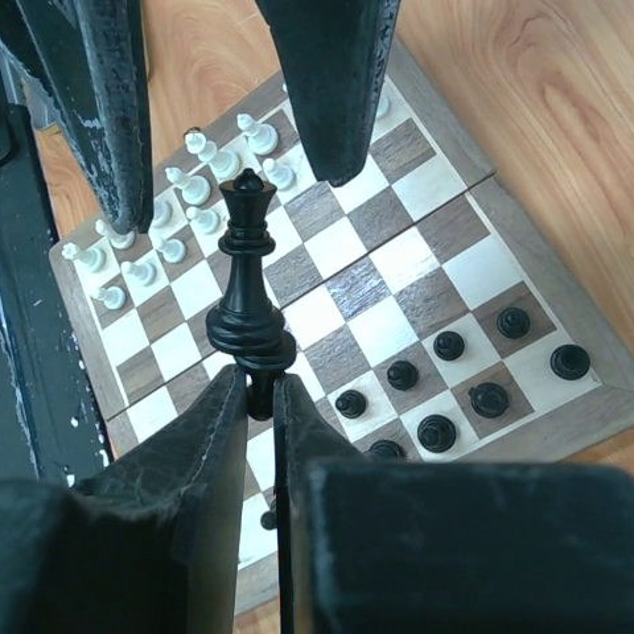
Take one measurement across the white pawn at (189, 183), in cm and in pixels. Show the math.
Physical span: about 2.7 cm
Edge pixels: (177, 168), (204, 201)
Span in pixels = sqrt((204 - 177)^2 + (201 - 168)^2) = 43 px
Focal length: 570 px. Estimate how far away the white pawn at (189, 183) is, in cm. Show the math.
Distance from the camera = focal length * physical span / span in pixels = 570 * 2.7 / 43 = 35.8 cm
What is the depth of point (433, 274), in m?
0.311
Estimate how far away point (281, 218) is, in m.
0.353
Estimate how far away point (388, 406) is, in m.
0.309
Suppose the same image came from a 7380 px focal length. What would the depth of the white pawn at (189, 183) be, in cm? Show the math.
Distance from the camera = focal length * physical span / span in pixels = 7380 * 2.7 / 43 = 463.4 cm
